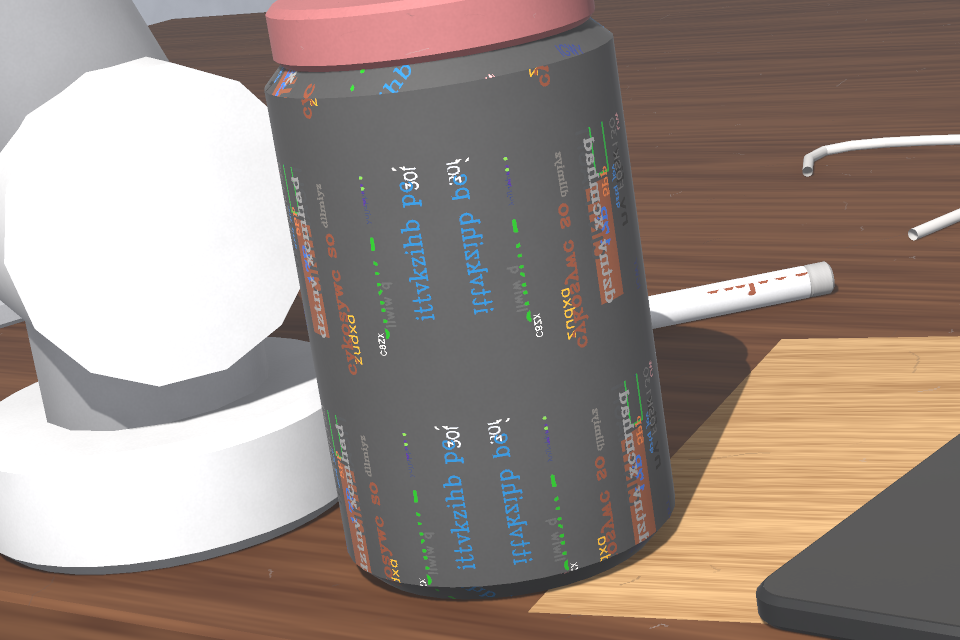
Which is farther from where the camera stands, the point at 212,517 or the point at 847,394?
the point at 847,394

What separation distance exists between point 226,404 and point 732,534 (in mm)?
152

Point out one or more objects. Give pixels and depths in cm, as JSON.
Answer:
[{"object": "marker", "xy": [741, 294], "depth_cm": 71.3}]

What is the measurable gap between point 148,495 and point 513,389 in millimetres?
122

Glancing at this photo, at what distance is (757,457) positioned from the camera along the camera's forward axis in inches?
22.61

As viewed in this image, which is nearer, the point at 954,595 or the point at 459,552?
the point at 954,595

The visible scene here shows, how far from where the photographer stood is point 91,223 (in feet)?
1.766

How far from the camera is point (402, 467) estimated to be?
1.630ft

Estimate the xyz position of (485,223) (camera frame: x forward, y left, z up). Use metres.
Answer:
(0.475, -0.001, 0.022)

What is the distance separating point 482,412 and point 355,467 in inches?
1.64

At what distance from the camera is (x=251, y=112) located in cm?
55.1

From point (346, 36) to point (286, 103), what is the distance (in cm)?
2.6

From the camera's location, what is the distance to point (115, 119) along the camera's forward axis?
53.6cm

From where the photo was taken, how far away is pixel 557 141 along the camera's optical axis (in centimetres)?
47.8

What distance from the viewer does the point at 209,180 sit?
1.803 ft

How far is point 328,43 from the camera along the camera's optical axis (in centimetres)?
47.4

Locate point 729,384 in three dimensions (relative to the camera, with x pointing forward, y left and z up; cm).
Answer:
(64.2, -7.9, -2.0)
